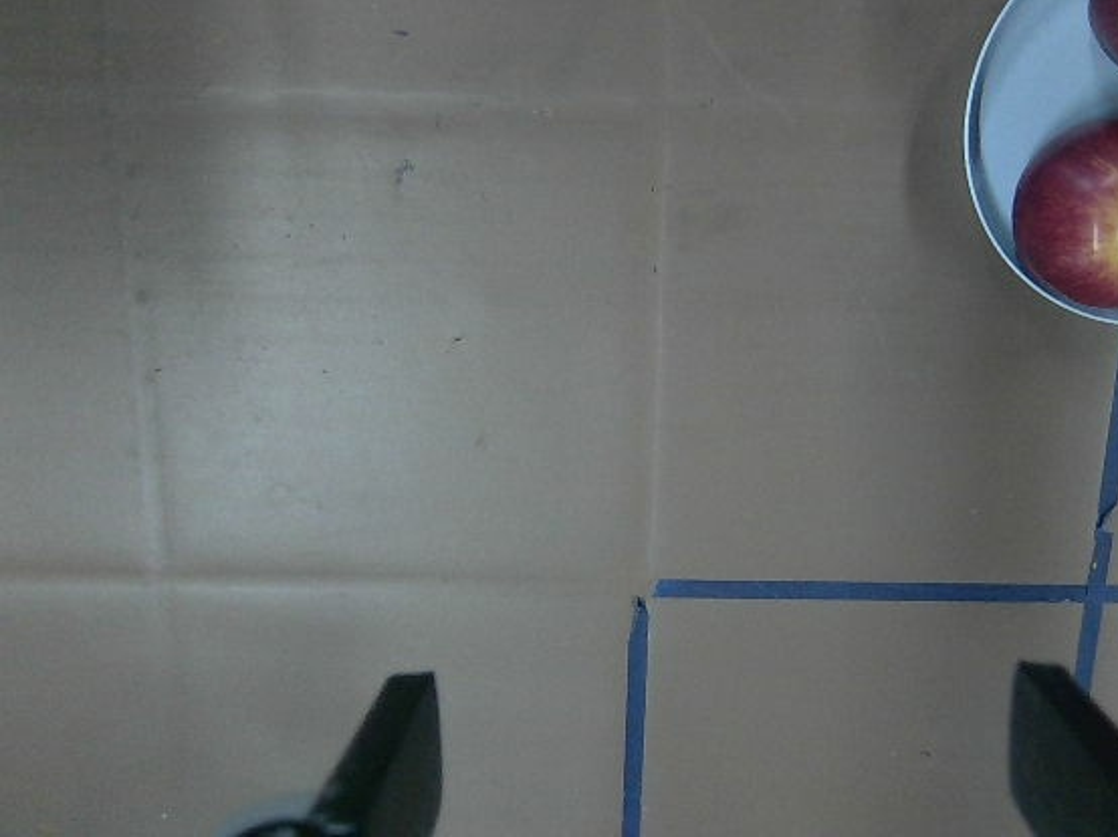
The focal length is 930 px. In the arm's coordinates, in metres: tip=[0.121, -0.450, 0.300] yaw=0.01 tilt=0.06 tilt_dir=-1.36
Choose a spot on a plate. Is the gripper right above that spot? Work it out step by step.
Plate: pixel (1030, 91)
Where the gripper would land: (669, 380)
Gap right in the picture ≈ 0.166 m
Gap up in the picture ≈ 0.134 m
Picture right, in the arm's axes = (cos(yaw), sin(yaw)) = (cos(0.01), sin(0.01)) = (1.000, 0.010)
Picture up, in the arm's axes = (-sin(yaw), cos(yaw)) = (-0.010, 1.000)
Move = gap right × picture right + gap up × picture up = 0.166 × (1.000, 0.010) + 0.134 × (-0.010, 1.000) = (0.165, 0.136) m
New position = tip + move = (0.121, -0.450) + (0.165, 0.136) = (0.286, -0.314) m
Length of the move = √(0.165² + 0.136²) = 0.214 m
Lined up (within 0.02 m)? 0.214 ≥ 0.02, so no
